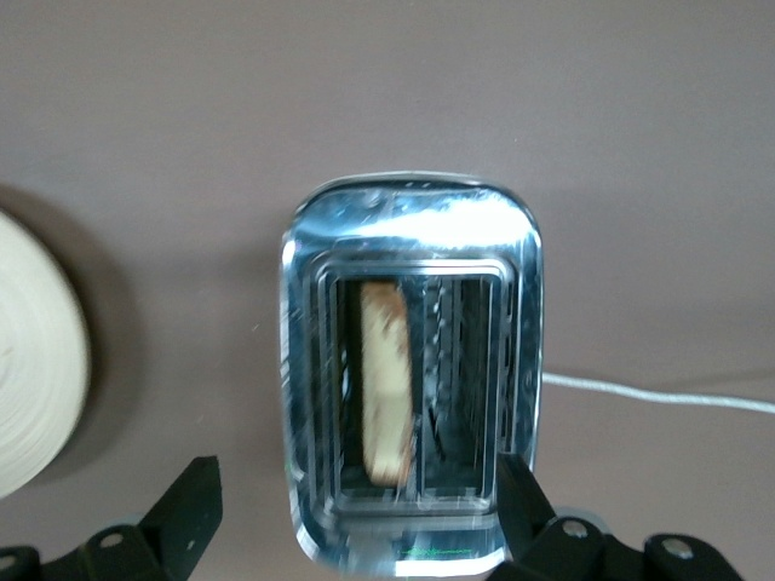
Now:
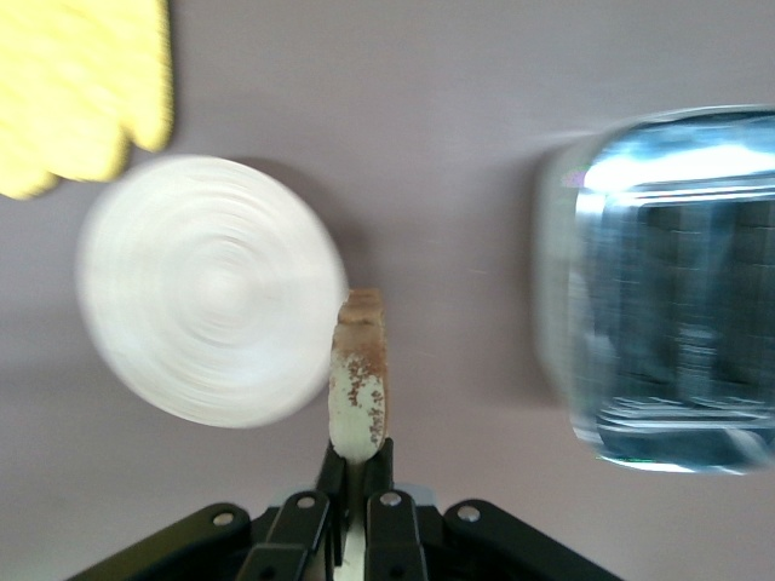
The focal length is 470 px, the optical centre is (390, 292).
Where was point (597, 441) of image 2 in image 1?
[310, 541]
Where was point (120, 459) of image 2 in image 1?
out of view
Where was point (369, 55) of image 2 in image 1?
[134, 83]
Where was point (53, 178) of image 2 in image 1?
out of view
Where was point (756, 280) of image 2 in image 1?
[478, 361]
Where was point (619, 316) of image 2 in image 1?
[323, 399]
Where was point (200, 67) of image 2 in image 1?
out of view
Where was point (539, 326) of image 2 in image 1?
hidden
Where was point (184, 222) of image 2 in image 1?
out of view
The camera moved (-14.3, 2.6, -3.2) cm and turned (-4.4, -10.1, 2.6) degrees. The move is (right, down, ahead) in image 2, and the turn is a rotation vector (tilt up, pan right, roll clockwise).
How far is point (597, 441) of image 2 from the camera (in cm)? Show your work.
In image 1: (310, 541)
Lens distortion: small
Without the rotation = (310, 541) rotated by (4.4, 10.1, -2.6) degrees = (405, 495)
Parallax in x = 405 - 597 = -192 px
Pixels from centre = 405 - 390 = 15 px
Depth = (focal length × move right - pixels from centre × move ahead) / parallax = (470 × (-14.3) - 15 × (-3.2)) / (-192) = (-6721 - (-48)) / (-192) = -6673 / (-192) = 34.8 cm
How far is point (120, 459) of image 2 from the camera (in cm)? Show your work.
In image 1: out of view, so can't triangulate
Estimated depth ≈ 62.1 cm
